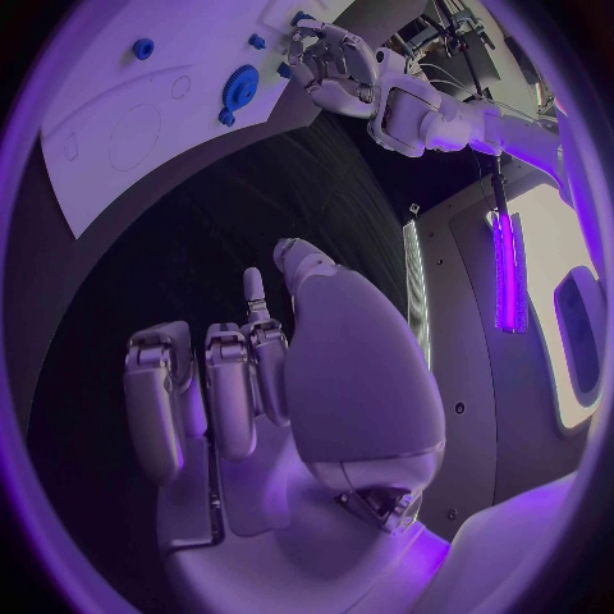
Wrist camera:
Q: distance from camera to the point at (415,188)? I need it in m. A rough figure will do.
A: ~2.3 meters
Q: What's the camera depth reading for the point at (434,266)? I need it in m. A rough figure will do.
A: ~1.8 meters
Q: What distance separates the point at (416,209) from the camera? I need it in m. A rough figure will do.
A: ~2.5 meters
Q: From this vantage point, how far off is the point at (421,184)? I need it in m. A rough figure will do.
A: ~2.2 meters
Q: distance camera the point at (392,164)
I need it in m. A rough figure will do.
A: ~2.2 meters
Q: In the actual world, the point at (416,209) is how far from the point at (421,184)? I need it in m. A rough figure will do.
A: ~0.4 meters
